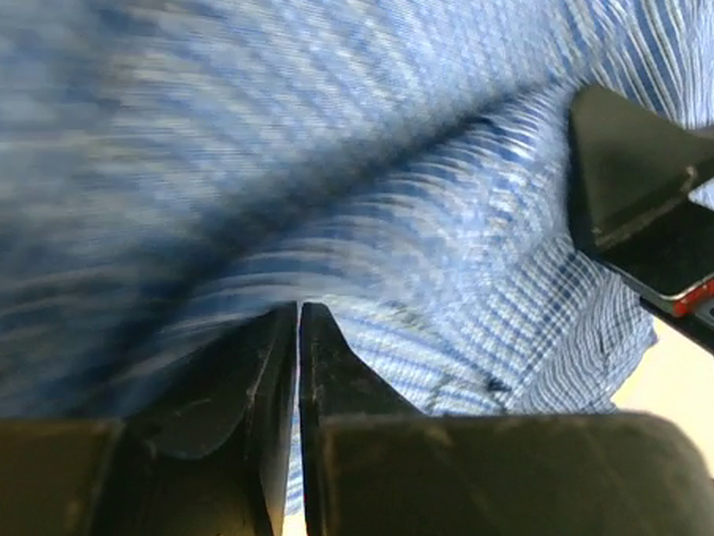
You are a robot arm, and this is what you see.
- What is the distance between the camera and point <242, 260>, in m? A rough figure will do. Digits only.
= 0.14
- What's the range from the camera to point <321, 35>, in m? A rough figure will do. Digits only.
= 0.13
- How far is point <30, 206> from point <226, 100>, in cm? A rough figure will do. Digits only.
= 4
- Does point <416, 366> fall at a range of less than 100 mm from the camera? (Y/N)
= N
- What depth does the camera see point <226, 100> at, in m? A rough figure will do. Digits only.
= 0.12
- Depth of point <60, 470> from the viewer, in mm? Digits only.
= 40
